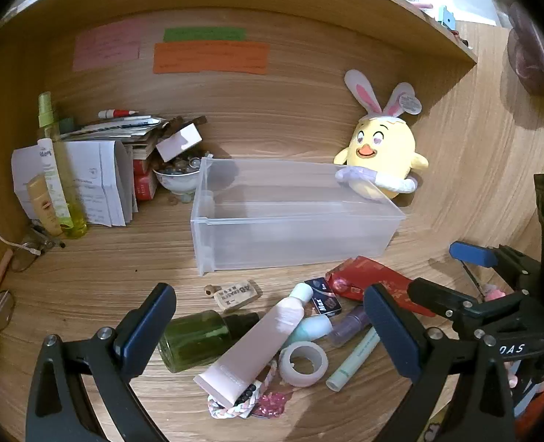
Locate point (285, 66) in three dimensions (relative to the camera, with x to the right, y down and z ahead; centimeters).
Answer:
(2.6, -29.3, 35.7)

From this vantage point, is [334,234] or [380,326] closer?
[380,326]

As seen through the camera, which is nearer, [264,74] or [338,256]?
[338,256]

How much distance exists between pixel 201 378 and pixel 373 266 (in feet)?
0.684

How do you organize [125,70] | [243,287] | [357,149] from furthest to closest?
[357,149], [125,70], [243,287]

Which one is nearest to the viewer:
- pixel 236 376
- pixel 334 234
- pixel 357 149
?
pixel 236 376

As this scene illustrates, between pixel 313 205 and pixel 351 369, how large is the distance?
0.942ft

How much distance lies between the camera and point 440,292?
111mm

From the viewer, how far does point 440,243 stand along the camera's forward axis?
34.6cm

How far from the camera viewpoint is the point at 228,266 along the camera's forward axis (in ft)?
0.819

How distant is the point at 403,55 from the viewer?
1.175 ft

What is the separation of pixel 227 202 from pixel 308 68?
305 millimetres

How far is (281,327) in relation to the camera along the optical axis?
0.180m

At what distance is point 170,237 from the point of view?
28.8 cm

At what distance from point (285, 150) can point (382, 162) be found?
0.663 ft

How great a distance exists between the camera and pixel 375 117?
1.249ft

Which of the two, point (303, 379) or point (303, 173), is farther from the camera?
point (303, 173)

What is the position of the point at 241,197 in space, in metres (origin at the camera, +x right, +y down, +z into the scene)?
(-0.051, -0.039, 0.372)

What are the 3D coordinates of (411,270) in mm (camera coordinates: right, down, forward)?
(207, 73, 284)

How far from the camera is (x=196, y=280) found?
236 millimetres

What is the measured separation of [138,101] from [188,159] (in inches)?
6.20

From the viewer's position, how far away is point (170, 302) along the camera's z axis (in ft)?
0.307

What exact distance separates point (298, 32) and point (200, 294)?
464mm
